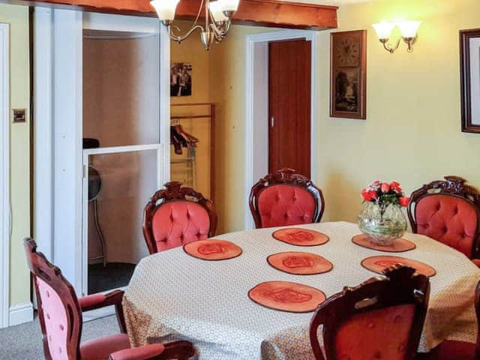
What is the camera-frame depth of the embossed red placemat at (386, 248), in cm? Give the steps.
Edge pixels: (351, 240), (416, 247)
Real size across the line of sight ≈ 33.7 cm
Apparent size = √((416 − 351)² + (247 − 240)²) = 65 px
Focal length ≈ 620 px
Distance = focal length × real size ÷ apparent size = 620 × 33.7 ÷ 65 = 321.4 cm
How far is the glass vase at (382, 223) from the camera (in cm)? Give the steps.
Edge pixels: (357, 223), (407, 223)
Real size across the line of sight ≈ 25.2 cm
Apparent size = 407 − 357 = 50 px
Distance = focal length × real size ÷ apparent size = 620 × 25.2 ÷ 50 = 312.5 cm
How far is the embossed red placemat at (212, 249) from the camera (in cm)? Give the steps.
Edge pixels: (183, 249), (242, 249)
Real size across the line of sight ≈ 29.8 cm
Apparent size = 242 − 183 = 59 px
Distance = focal length × real size ÷ apparent size = 620 × 29.8 ÷ 59 = 313.2 cm
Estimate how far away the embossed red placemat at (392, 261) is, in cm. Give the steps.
Edge pixels: (360, 264), (435, 269)
Real size across the line of sight ≈ 35.1 cm
Apparent size = √((435 − 360)² + (269 − 264)²) = 75 px
Distance = focal length × real size ÷ apparent size = 620 × 35.1 ÷ 75 = 290.2 cm
